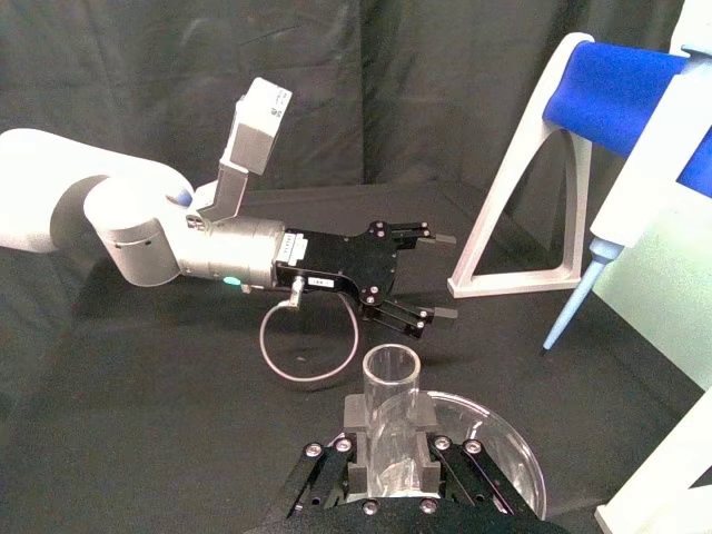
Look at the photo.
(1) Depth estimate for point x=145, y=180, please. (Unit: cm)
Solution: 35.4 cm
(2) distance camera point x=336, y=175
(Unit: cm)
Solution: 78.8 cm
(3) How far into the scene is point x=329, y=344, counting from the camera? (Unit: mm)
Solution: 439 mm
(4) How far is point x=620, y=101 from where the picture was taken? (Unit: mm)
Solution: 325 mm
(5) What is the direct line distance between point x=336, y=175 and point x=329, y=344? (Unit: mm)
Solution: 426 mm
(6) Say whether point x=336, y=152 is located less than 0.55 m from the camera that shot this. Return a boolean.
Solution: false
